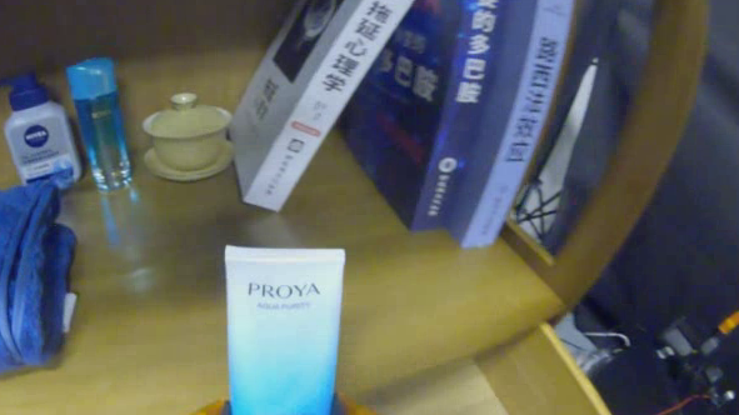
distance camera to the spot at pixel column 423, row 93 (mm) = 293
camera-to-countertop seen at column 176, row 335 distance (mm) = 212
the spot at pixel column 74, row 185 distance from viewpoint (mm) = 322
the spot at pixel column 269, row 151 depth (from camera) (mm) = 298
